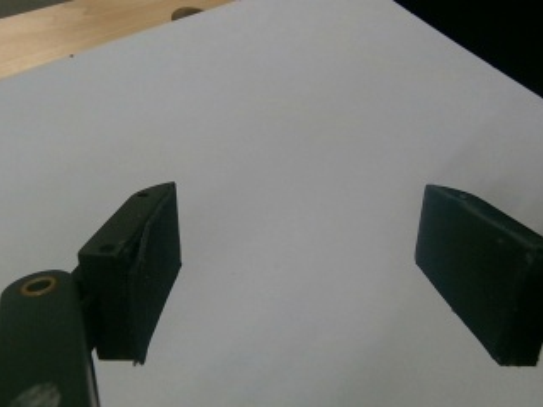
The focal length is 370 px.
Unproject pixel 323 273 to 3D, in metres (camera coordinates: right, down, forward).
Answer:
(0.035, 0.048, 0.252)

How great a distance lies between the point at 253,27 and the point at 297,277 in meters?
0.279

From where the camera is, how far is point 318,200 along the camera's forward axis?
0.933 ft

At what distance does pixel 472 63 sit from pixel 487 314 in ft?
1.506

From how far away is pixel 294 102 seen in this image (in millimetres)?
339

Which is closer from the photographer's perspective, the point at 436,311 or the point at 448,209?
the point at 448,209

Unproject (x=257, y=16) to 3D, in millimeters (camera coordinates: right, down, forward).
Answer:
(-16, -207, 402)

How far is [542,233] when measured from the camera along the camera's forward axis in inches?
12.59

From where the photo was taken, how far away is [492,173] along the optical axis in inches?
13.67

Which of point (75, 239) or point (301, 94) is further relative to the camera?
point (301, 94)

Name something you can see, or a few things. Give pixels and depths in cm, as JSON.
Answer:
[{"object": "wooden strip", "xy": [29, 43], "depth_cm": 33.3}]

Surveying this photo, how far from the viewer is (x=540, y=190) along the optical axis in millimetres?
349

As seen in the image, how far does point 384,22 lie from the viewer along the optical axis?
45.4 centimetres

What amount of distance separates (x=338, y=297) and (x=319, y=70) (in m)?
0.237

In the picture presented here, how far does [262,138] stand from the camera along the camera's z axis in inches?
12.06

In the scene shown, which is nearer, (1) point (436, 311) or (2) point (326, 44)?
(1) point (436, 311)

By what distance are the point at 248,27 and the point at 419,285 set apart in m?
0.303

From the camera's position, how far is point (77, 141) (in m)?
0.264
